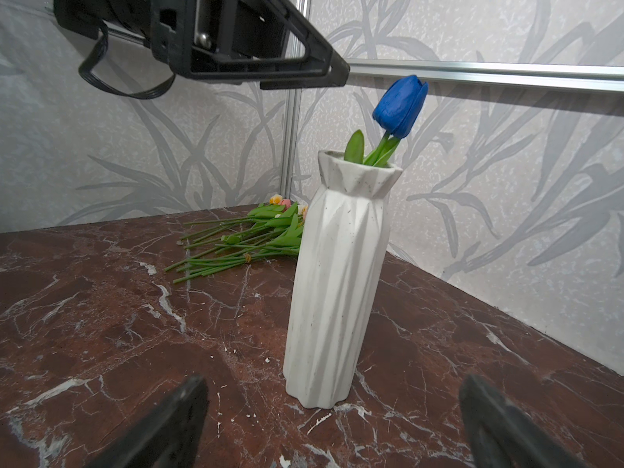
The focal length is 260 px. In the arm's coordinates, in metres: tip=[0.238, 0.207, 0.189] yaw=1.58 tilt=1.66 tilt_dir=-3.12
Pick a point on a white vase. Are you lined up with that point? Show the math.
White vase: at (335, 283)
Spot straight below the gripper: below the image
Gap right in the image ≈ 0.012 m
Gap up in the image ≈ 0.123 m
Image right, in the arm's axes = (cos(yaw), sin(yaw)) = (cos(1.58), sin(1.58)) = (-0.009, 1.000)
Image up, in the arm's axes = (-sin(yaw), cos(yaw)) = (-1.000, -0.009)
Move = gap right · image right + gap up · image up = 0.012 · (-0.009, 1.000) + 0.123 · (-1.000, -0.009) = (-0.123, 0.011) m
Target = tip + move = (0.238, 0.207) + (-0.123, 0.011) = (0.115, 0.218) m
Length of the move = √((-0.123)² + 0.011²) = 0.123 m
Lined up (within 0.02 m)? 0.123 ≥ 0.02, so no
